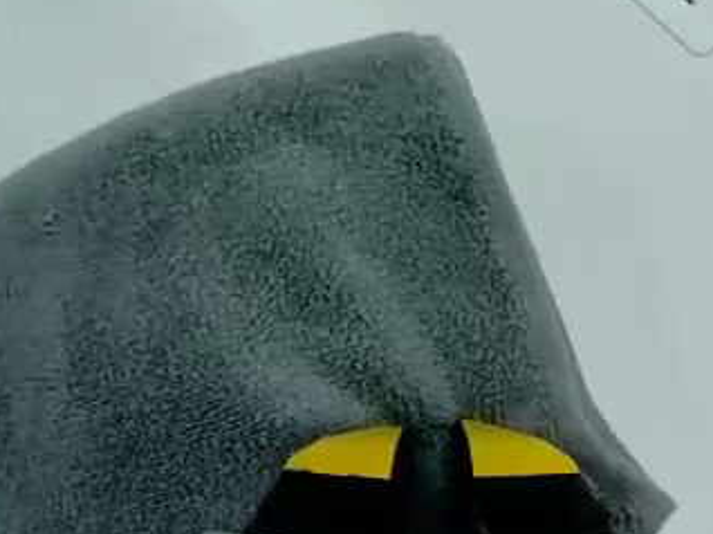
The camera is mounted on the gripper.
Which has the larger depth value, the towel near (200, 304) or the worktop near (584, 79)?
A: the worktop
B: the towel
A
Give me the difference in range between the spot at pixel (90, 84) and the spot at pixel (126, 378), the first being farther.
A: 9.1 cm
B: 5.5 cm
B
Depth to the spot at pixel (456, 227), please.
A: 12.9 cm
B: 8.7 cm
A
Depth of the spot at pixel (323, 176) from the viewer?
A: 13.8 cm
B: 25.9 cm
A
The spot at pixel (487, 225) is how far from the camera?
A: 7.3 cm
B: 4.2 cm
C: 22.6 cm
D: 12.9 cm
D
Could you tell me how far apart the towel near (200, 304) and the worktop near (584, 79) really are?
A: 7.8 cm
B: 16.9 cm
B
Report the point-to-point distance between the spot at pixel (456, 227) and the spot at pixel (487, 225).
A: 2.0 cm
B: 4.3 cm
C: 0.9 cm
C
